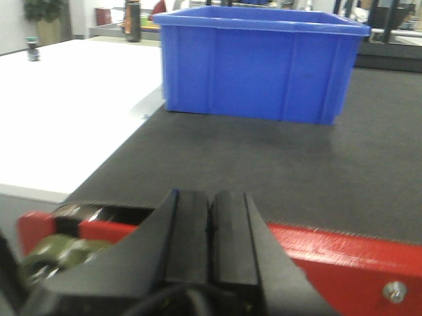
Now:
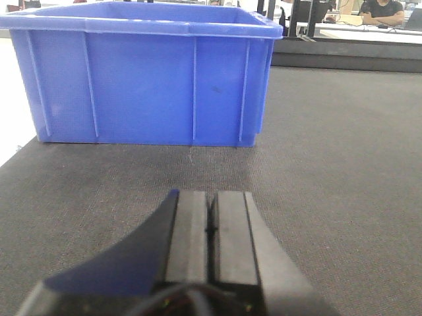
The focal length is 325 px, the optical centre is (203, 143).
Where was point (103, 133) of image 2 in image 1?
[214, 106]
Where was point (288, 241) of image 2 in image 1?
[364, 183]
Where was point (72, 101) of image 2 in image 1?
[196, 80]
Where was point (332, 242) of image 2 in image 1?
[399, 187]
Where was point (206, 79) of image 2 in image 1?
[300, 67]
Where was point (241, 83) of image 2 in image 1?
[329, 72]
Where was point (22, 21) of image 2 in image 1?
[173, 20]
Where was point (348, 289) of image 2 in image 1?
[410, 211]
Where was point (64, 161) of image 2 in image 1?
[188, 123]
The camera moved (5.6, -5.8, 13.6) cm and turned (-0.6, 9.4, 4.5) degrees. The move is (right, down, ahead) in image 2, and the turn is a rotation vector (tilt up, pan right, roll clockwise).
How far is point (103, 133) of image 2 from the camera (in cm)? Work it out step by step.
In image 1: (214, 106)
Lens distortion: small
With the camera's turn undone = (214, 106) rotated by (0.6, -9.4, -4.5) degrees = (157, 104)
Parallax in x = 157 − 103 = 54 px
Pixels from centre = 157 − 203 = -46 px
Depth = (focal length × move right − pixels from centre × move ahead) ÷ parallax = (325 × 5.6 − (-46) × 13.6) ÷ 54 = (1820 − (-625.6)) ÷ 54 = 2445.6 ÷ 54 = 45.3 cm
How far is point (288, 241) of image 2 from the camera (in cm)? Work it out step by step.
In image 1: (364, 183)
Lens distortion: small
With the camera's turn undone = (364, 183) rotated by (0.6, -9.4, -4.5) degrees = (304, 167)
Parallax in y = 167 − 241 = -74 px
Pixels from centre = 167 − 143 = 24 px
Depth = (focal length × move down − pixels from centre × move ahead) ÷ parallax = (325 × (-5.8) − 24 × 13.6) ÷ (-74) = (-1885 − 326.4) ÷ (-74) = -2211.4 ÷ (-74) = 29.9 cm
